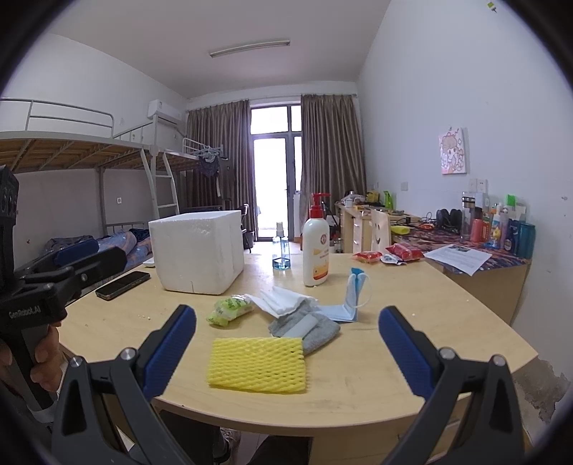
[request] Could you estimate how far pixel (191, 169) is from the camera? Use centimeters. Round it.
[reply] 346 cm
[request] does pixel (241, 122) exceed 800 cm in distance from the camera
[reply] no
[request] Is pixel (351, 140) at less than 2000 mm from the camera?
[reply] no
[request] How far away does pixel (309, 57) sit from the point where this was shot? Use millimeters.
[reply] 2476 mm
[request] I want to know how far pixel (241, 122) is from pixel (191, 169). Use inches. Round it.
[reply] 50 in
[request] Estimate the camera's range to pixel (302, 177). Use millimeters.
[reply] 3662 mm
